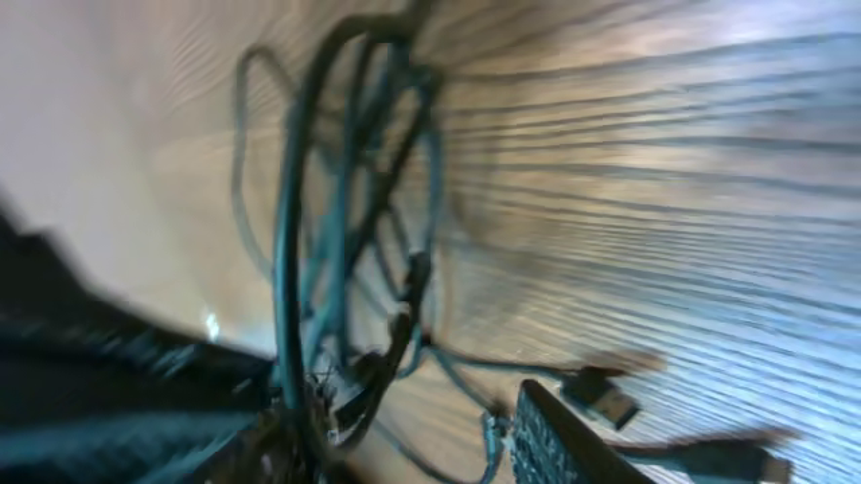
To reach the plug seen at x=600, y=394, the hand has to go right.
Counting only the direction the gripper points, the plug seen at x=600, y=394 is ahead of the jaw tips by 4.6 cm.
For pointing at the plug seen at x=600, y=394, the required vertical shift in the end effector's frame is down.
